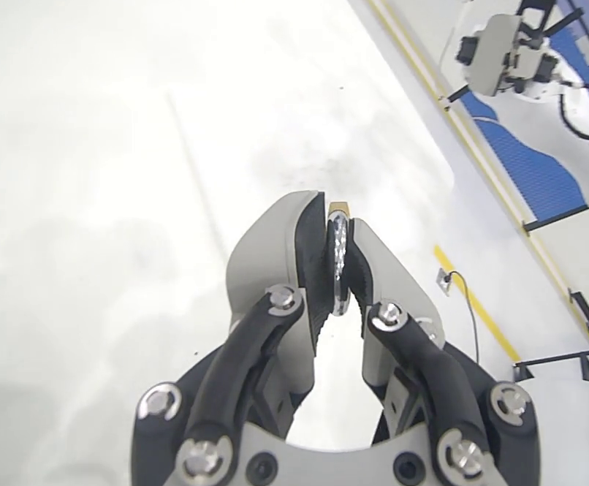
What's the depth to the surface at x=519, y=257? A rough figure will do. roughly 111 inches
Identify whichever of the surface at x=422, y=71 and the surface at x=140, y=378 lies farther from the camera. the surface at x=422, y=71
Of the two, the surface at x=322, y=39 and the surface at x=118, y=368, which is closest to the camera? the surface at x=118, y=368
